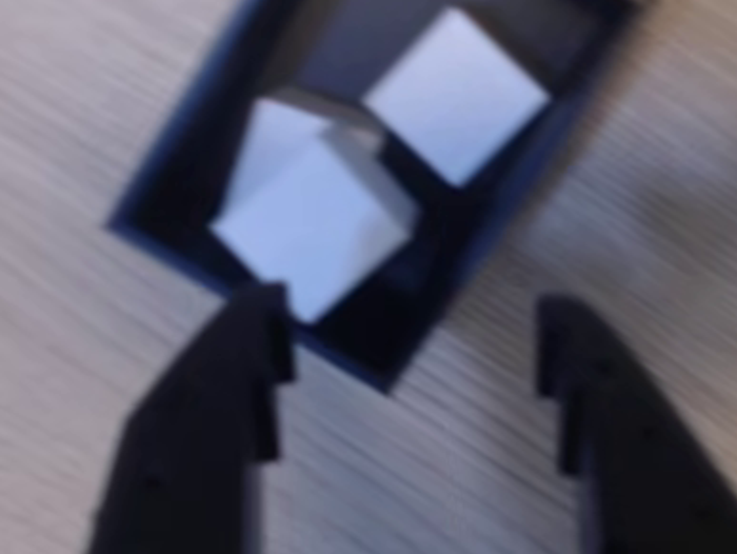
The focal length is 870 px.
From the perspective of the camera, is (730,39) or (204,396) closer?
(204,396)

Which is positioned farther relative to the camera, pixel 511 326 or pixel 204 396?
pixel 511 326

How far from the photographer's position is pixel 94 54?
166mm

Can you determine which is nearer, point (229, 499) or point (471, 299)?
point (229, 499)

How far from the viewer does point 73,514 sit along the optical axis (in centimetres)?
20.6

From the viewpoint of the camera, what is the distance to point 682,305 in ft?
0.529

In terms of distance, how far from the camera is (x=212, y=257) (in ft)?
0.532

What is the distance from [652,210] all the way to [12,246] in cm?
13.6

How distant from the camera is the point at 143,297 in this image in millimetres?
181

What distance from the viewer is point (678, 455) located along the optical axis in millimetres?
90

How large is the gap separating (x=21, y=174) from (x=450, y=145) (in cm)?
9.5

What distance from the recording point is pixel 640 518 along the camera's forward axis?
0.083 metres

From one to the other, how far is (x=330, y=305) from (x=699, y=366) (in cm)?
7.5

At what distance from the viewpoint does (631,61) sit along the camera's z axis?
0.489ft

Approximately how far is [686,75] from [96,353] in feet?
0.449

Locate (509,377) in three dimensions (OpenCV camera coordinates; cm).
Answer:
(2.8, 2.0, 17.0)

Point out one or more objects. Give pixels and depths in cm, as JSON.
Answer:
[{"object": "box", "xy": [200, 124], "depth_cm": 15.5}]

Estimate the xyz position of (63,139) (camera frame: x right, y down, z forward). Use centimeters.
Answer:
(-6.5, -2.8, 17.3)
